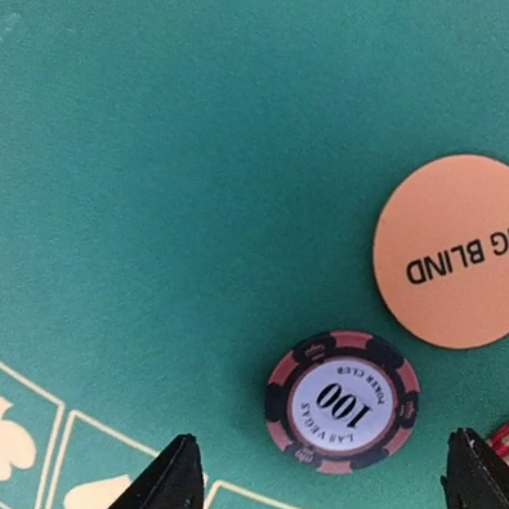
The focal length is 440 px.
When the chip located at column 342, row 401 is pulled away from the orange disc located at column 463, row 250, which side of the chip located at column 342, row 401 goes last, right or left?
Right.
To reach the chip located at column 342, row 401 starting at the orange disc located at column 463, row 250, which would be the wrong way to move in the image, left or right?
Right.
